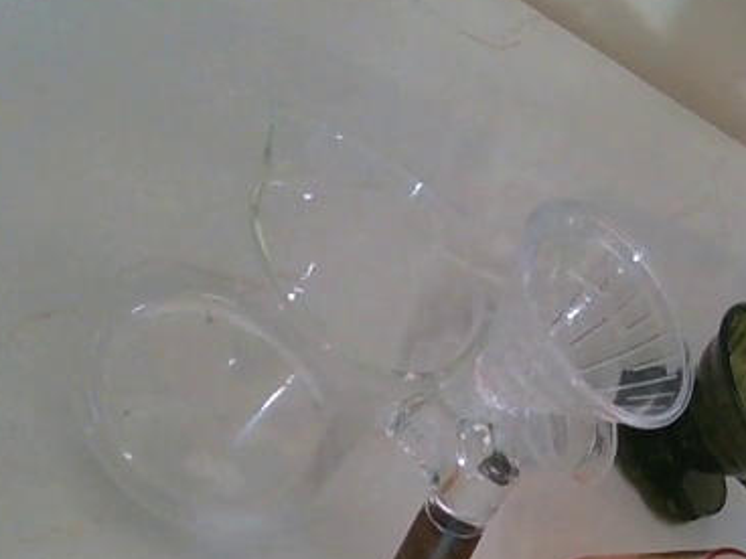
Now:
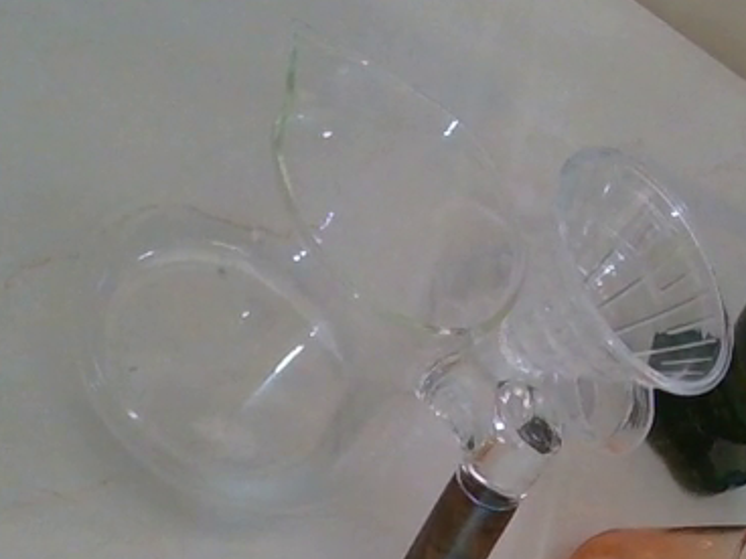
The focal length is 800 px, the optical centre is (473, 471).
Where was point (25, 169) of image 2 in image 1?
[28, 231]
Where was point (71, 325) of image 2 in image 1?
[70, 373]
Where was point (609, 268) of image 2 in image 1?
[576, 310]
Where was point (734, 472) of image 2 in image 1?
[707, 502]
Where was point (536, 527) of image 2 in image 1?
[511, 555]
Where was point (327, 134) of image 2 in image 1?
[307, 196]
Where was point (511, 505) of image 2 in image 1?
[476, 533]
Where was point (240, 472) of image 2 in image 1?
[227, 507]
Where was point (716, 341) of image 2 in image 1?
[678, 376]
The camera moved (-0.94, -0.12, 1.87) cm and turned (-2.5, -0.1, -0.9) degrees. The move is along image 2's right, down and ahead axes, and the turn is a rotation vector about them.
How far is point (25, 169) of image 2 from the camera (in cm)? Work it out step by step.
Match in image 1: (28, 231)
Lens distortion: small
Without the rotation = (28, 231) rotated by (2.5, 0.1, 0.9) degrees = (28, 186)
Disparity in y = 186 − 169 = 17 px
Pixels from centre = 186 − 471 = -285 px
Depth = (focal length × move down − pixels from centre × move ahead) / disparity = (800 × (-0.12) − (-285) × 1.87) / 17 = (-96 − (-532.95)) / 17 = 436.95 / 17 = 25.7 cm
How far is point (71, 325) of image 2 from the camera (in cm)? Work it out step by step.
Match in image 1: (70, 373)
Lens distortion: small
Without the rotation = (70, 373) rotated by (2.5, 0.1, 0.9) degrees = (71, 331)
Disparity in y = 331 − 325 = 6 px, too small to triangulate
Depth ≈ 24.3 cm
